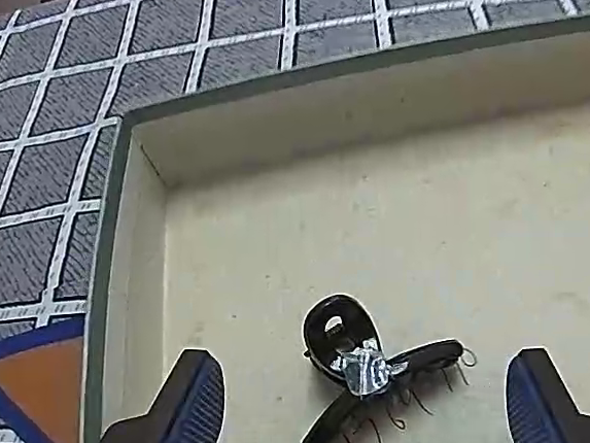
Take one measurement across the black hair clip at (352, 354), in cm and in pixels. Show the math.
Actual size ≈ 2.5 cm
Opposite edges: (317, 302), (380, 395)
Size in pixels = sqrt((380 - 317)^2 + (395 - 302)^2) = 112 px
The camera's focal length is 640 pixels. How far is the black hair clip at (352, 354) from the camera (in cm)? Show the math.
Depth = focal length * actual size / size in pixels = 640 * 2.5 / 112 = 14.3 cm
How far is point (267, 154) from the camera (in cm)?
19.9
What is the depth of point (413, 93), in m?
0.192
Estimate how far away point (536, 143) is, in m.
0.195
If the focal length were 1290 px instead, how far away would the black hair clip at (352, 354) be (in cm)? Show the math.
Depth = focal length * actual size / size in pixels = 1290 * 2.5 / 112 = 28.8 cm
